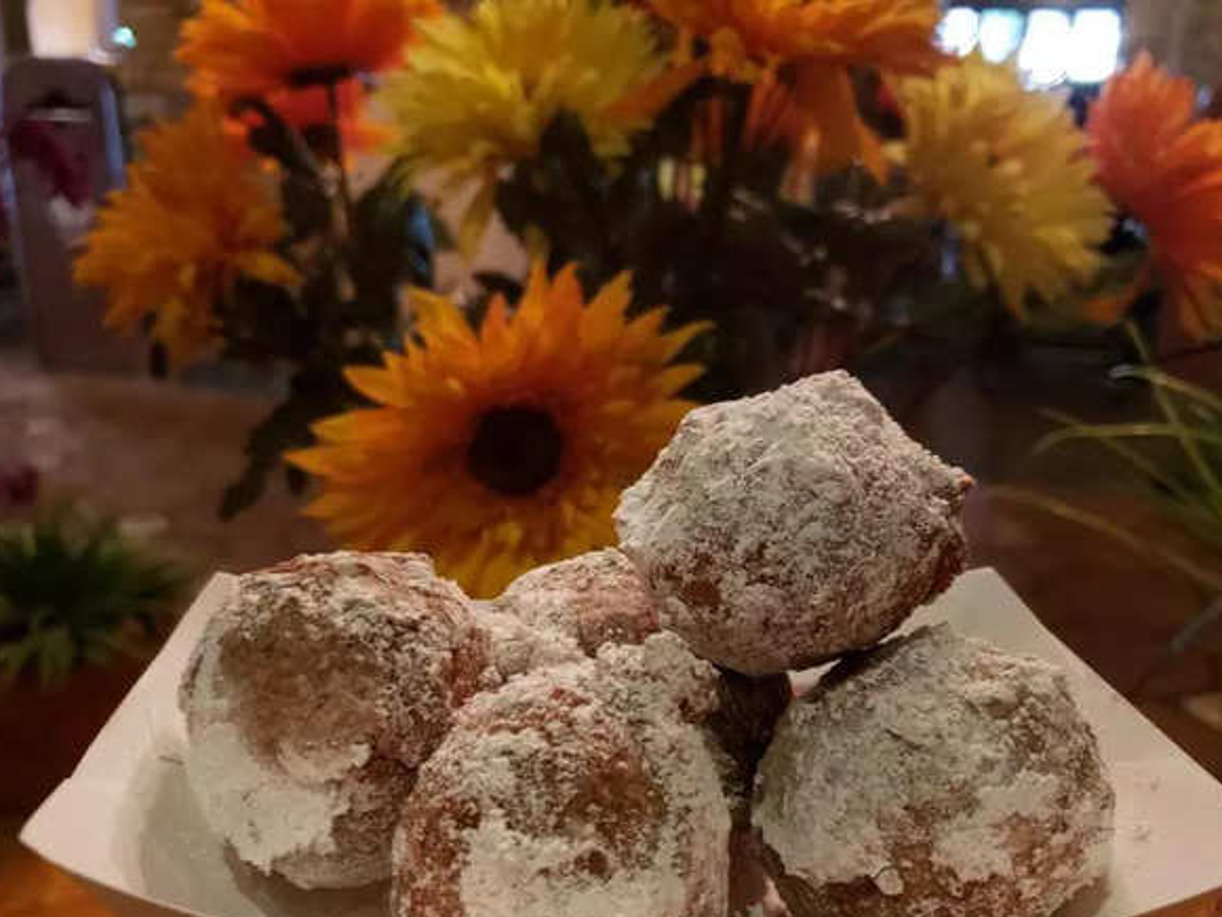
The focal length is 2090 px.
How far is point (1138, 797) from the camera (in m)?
0.318
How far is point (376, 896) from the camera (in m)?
0.312
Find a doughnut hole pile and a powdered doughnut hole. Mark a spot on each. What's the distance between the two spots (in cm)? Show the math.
Doughnut hole pile: pixel (662, 728), depth: about 28.6 cm
Powdered doughnut hole: pixel (934, 800), depth: about 28.2 cm
Difference in the image plane: about 3.8 cm
Depth difference = 28.6 - 28.2 = 0.4 cm
Distance = sqrt(difference in the image plane^2 + depth difference^2) = sqrt(3.8^2 + 0.4^2) = 3.8 cm
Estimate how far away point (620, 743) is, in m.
0.281
